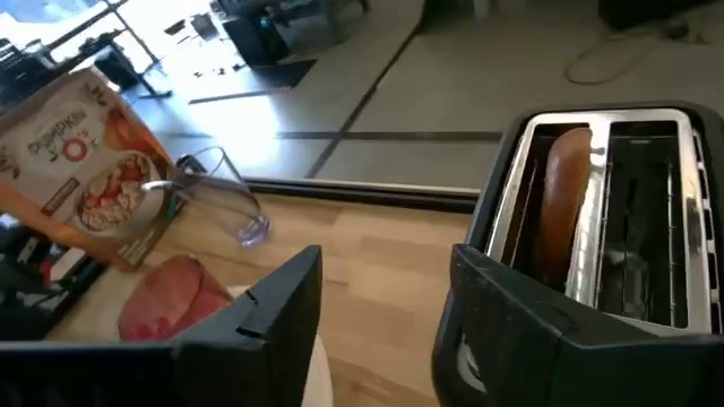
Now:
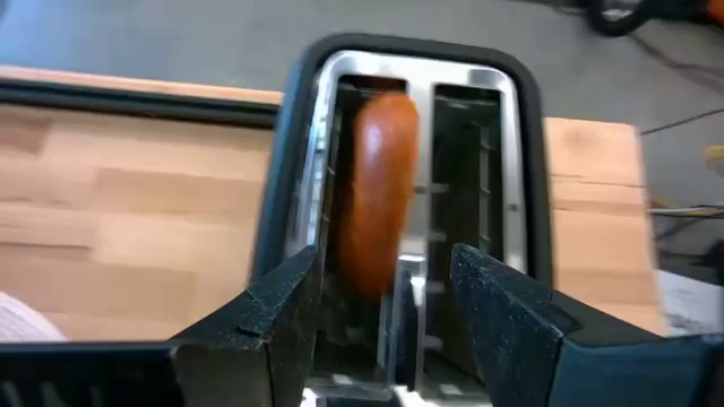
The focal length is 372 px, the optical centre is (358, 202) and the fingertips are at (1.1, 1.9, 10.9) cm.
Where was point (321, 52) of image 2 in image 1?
[524, 118]
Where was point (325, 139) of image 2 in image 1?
[521, 177]
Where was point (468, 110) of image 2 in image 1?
[651, 144]
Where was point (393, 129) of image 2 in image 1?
[570, 149]
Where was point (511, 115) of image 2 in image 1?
[687, 137]
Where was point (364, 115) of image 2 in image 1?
[551, 149]
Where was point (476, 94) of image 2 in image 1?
[656, 130]
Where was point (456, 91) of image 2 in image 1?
[637, 129]
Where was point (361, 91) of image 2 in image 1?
[552, 135]
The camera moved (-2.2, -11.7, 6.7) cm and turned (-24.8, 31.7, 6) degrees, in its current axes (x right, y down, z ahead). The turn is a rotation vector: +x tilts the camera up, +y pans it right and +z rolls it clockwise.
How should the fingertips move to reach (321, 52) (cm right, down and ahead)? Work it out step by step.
Same point in image 1: (524, 118)
Lens distortion: small
With the camera's turn undone = (524, 118) rotated by (24.8, -31.7, -6) degrees = (296, -79)
Parallax in y = -79 - 52 = -131 px
Pixels from centre = -79 - 202 = -281 px
Depth = (focal length × move down - pixels from centre × move ahead) / parallax = (372 × (-11.7) - (-281) × 6.7) / (-131) = (-4352.4 - (-1882.7)) / (-131) = -2469.7 / (-131) = 18.9 cm
Right of the camera = (x - centre x) × depth / focal length = (321 - 358) × 18.9 / 372 = -1.9 cm
Down from the camera = (y - centre y) × depth / focal length = (52 - 202) × 18.9 / 372 = -7.6 cm
Offset = (right, down, depth) - fingertips = (-1.9, -7.6, 18.9) - (1.1, 1.9, 10.9) = (-3.0, -9.5, 8.0) cm
Between the fingers? no
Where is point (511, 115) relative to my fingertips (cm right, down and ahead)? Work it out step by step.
Same point in image 1: (687, 137)
Lens distortion: small
With the camera's turn undone = (687, 137) rotated by (24.8, -31.7, -6) degrees = (432, -35)
Parallax in y = -35 - 115 = -150 px
Pixels from centre = -35 - 202 = -237 px
Depth = (focal length × move down - pixels from centre × move ahead) / parallax = (372 × (-11.7) - (-237) × 6.7) / (-150) = (-4352.4 - (-1587.9)) / (-150) = -2764.5 / (-150) = 18.4 cm
Right of the camera = (x - centre x) × depth / focal length = (511 - 358) × 18.4 / 372 = 7.6 cm
Down from the camera = (y - centre y) × depth / focal length = (115 - 202) × 18.4 / 372 = -4.3 cm
Offset = (right, down, depth) - fingertips = (7.6, -4.3, 18.4) - (1.1, 1.9, 10.9) = (6.5, -6.2, 7.5) cm
Between the fingers? no
